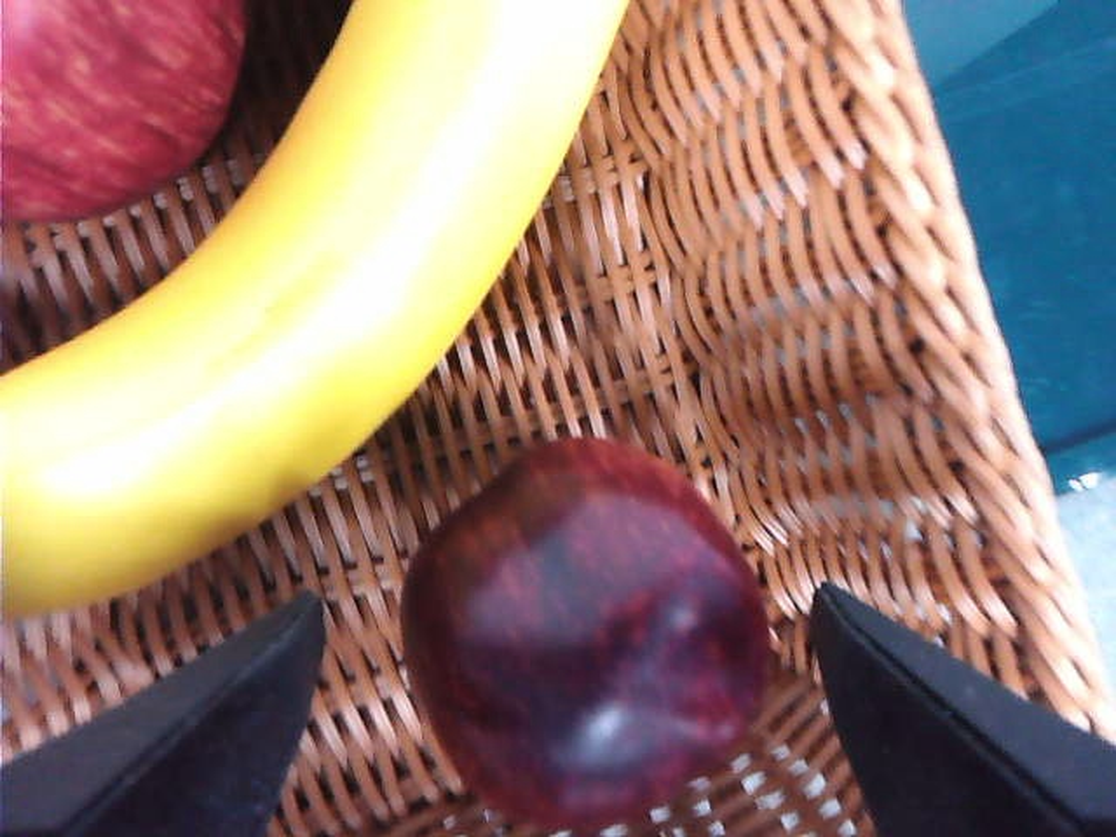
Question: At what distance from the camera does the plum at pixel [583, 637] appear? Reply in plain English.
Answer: From the lens, the plum at pixel [583, 637] is about 111 millimetres away.

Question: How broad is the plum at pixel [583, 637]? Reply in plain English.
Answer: The span of the plum at pixel [583, 637] from edge to edge is 54 millimetres.

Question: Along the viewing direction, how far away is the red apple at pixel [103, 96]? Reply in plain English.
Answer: The range from the camera to the red apple at pixel [103, 96] is 114 millimetres.

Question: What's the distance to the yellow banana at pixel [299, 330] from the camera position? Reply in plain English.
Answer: The distance from the camera to the yellow banana at pixel [299, 330] is 125 millimetres.

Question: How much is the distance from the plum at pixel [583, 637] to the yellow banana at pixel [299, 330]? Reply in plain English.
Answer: Going straight from the plum at pixel [583, 637] to the yellow banana at pixel [299, 330] covers 65 millimetres.

